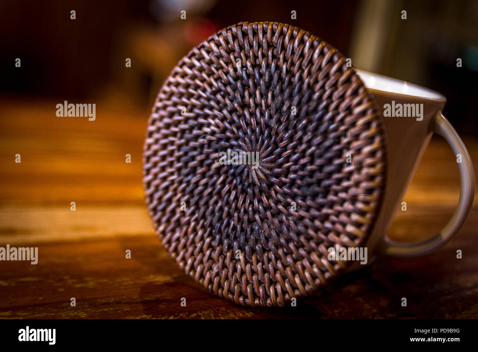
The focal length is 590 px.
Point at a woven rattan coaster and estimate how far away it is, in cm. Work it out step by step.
Location: (282, 169)
Opposite edges: (253, 305), (271, 24)
Apparent size = sqrt((271 - 253)^2 + (305 - 24)^2) = 282 px
Physical size ≈ 10.7 cm
Distance from the camera = focal length * physical size / apparent size = 590 * 10.7 / 282 = 22.4 cm
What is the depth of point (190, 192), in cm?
24.0
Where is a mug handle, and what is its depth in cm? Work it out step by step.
Location: (462, 203)
Opposite edges: (422, 254), (462, 141)
Apparent size = sqrt((462 - 422)^2 + (254 - 141)^2) = 120 px
Physical size ≈ 4.9 cm
Distance from the camera = focal length * physical size / apparent size = 590 * 4.9 / 120 = 24.1 cm
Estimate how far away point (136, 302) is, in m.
0.225
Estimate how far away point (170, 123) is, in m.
0.246
